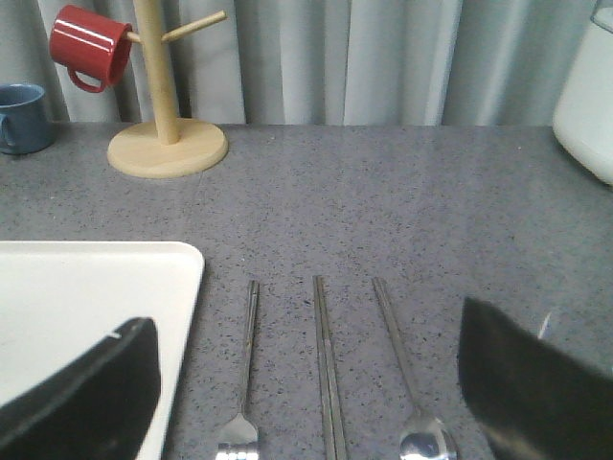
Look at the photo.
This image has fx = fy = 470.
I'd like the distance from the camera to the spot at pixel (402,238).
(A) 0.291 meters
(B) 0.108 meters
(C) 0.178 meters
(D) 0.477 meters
D
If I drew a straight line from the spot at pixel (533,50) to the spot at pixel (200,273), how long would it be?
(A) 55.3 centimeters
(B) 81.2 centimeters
A
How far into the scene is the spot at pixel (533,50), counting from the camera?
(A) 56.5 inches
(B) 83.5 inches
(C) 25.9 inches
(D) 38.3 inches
C
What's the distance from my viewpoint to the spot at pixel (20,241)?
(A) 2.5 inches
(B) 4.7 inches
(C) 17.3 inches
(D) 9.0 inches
C
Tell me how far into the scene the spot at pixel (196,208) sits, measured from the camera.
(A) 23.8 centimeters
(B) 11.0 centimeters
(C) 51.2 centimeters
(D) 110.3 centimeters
C
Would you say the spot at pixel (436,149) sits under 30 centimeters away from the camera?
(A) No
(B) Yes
A
